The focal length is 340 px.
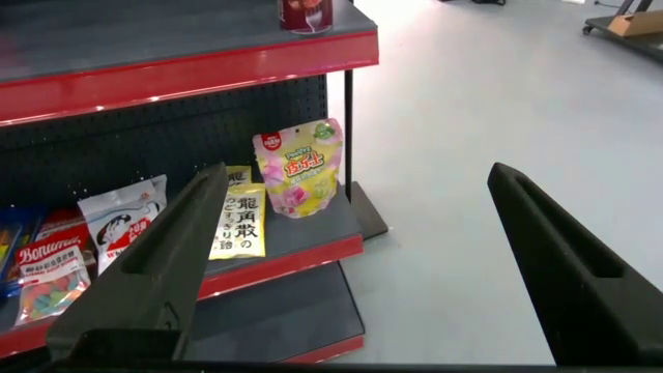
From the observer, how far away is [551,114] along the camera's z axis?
6.439 ft

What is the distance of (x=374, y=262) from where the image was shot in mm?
1270

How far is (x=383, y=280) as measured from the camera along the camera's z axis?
122.0cm

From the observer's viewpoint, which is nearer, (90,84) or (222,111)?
(90,84)

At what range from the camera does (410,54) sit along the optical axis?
238.5cm

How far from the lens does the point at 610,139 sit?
1.843m

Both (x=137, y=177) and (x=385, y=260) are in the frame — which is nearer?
(x=137, y=177)

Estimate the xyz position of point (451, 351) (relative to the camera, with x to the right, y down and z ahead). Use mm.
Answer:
(369, 509, 1063)

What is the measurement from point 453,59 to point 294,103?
193.9 centimetres

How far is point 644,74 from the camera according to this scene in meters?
2.277

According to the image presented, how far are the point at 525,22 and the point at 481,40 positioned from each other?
1.982 feet

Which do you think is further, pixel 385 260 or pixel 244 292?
pixel 385 260

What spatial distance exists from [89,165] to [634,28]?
139.32 inches

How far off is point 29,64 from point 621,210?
1967mm

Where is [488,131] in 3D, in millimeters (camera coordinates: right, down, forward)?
(840, -308, 1839)

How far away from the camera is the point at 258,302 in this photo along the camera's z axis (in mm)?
1039

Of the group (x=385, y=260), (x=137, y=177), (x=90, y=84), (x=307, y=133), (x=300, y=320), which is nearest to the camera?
(x=90, y=84)

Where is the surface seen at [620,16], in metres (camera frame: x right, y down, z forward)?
(2.162, -1.301, 2.579)

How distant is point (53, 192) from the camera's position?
75.7 centimetres

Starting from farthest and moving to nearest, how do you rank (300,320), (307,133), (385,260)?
(385,260), (300,320), (307,133)

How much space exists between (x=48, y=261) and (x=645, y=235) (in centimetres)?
197.3

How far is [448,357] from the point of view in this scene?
3.439 ft

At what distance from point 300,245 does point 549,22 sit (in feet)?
10.542
